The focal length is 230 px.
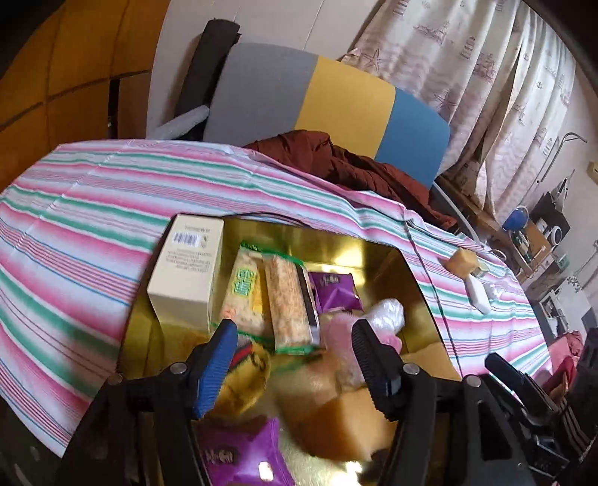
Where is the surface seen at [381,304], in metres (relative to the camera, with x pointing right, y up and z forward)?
(0.091, -0.045, 0.223)

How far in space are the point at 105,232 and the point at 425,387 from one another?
340 millimetres

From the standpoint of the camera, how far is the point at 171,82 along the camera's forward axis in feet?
2.738

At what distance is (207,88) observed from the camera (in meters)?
0.754

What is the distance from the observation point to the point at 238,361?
12.6 centimetres

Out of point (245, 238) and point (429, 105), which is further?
point (429, 105)

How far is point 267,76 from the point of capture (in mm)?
704

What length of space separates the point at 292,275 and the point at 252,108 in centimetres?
85.8

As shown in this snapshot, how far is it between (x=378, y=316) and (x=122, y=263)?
0.918ft

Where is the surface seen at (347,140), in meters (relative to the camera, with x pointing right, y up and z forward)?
(0.225, 0.512, 0.857)

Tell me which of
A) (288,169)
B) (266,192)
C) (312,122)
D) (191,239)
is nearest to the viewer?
(191,239)

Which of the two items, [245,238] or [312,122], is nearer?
[245,238]

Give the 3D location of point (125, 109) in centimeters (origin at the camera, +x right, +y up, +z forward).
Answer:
(-81.0, 72.8, 69.2)

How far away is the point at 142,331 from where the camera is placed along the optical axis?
0.151 meters

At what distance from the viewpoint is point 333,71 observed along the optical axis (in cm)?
70.0

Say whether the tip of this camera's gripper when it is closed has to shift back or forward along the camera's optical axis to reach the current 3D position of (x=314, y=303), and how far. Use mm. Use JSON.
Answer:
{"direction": "forward", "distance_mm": 80}

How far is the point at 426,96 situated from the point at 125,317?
144.8 centimetres

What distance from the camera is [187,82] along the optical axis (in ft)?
2.386

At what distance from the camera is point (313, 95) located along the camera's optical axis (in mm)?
751

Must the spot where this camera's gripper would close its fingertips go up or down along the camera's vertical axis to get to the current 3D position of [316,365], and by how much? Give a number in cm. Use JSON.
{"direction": "down", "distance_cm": 5.5}

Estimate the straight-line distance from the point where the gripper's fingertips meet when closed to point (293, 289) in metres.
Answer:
0.083

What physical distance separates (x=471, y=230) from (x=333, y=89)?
2.677ft

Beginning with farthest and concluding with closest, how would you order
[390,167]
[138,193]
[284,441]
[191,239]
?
[390,167], [138,193], [191,239], [284,441]

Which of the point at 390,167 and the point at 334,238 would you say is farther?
the point at 390,167

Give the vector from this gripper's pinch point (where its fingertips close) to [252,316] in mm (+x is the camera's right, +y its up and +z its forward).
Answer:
(-35, -13, 60)

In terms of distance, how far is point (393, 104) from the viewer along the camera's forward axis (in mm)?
772

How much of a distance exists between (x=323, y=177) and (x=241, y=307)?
45.4 centimetres
